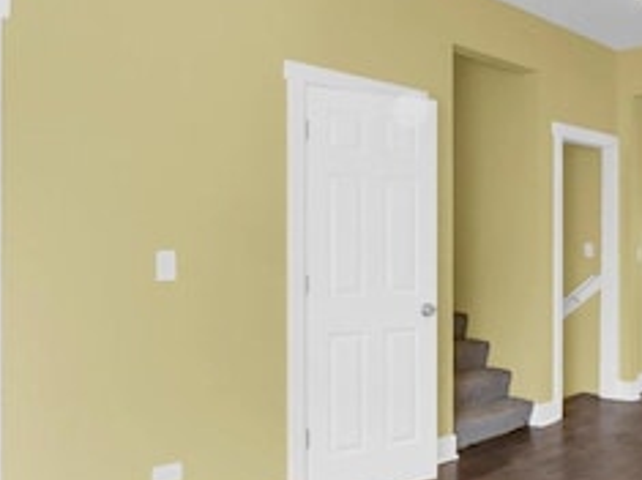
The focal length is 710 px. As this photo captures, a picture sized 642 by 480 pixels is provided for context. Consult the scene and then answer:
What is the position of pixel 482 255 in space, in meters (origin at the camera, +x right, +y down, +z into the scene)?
(1.26, 0.11, 5.31)

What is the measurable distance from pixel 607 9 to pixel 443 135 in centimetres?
157

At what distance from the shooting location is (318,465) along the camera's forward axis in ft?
12.2

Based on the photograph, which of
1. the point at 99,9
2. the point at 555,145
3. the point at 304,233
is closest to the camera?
the point at 99,9

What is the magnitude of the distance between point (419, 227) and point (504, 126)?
1.54 m

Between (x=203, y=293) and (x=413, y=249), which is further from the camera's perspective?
(x=413, y=249)

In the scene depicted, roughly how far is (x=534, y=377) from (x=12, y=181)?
3.65 m

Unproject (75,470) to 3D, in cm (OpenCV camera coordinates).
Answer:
(-87, 86, 302)

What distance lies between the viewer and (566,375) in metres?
5.83

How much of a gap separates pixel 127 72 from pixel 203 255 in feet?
2.72

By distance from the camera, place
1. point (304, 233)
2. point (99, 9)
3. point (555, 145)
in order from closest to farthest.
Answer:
1. point (99, 9)
2. point (304, 233)
3. point (555, 145)

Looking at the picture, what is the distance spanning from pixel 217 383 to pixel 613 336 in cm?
355

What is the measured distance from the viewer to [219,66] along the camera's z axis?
11.0ft

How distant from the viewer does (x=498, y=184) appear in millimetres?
5178

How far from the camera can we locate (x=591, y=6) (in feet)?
14.8

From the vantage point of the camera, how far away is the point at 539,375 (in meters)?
5.04

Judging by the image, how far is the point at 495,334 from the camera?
530 cm

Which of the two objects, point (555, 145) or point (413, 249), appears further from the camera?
point (555, 145)

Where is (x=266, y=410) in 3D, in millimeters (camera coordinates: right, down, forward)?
(-209, 796, 3553)

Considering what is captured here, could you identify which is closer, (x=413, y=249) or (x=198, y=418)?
(x=198, y=418)

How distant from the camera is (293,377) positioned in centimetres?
363

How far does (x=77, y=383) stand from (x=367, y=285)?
57.4 inches

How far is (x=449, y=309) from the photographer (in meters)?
4.29
